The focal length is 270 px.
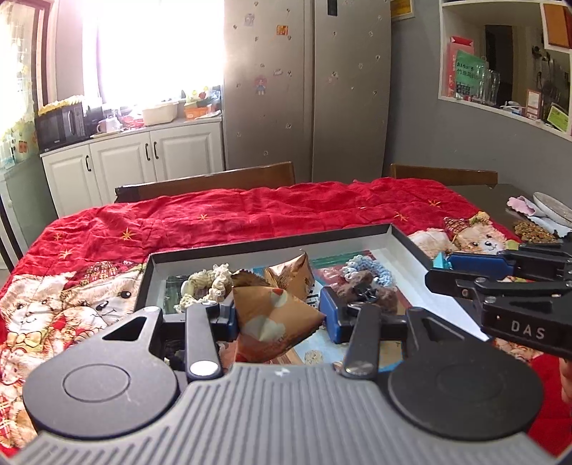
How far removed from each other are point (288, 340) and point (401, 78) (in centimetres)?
159.9

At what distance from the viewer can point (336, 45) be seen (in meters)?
1.11

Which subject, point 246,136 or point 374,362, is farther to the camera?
point 246,136

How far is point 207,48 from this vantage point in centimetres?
162.2

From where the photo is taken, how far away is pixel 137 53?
4.937 feet

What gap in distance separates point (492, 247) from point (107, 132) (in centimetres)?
189.6

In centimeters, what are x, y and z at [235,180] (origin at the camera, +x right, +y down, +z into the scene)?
(-12.1, -11.9, 66.2)

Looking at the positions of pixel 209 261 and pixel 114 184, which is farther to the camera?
pixel 114 184

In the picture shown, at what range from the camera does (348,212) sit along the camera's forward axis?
463mm

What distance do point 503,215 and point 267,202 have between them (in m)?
0.59

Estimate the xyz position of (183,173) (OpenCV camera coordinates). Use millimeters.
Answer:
(-646, -347, 1615)

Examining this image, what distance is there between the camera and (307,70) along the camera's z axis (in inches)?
45.52

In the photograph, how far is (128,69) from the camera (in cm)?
154.7

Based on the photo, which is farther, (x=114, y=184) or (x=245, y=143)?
(x=114, y=184)

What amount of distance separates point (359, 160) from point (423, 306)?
1.32 m

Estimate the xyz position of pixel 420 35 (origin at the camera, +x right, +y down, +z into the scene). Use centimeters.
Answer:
(73.2, -102.3, 100.2)

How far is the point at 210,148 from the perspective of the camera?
62.27 inches

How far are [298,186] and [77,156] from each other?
1.67 metres

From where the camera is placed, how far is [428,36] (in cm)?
95.8

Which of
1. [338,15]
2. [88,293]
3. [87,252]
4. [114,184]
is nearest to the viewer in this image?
[88,293]

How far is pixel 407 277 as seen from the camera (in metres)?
0.30

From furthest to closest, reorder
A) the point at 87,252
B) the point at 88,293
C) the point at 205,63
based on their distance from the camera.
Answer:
the point at 205,63
the point at 87,252
the point at 88,293

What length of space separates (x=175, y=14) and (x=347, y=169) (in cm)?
175.7
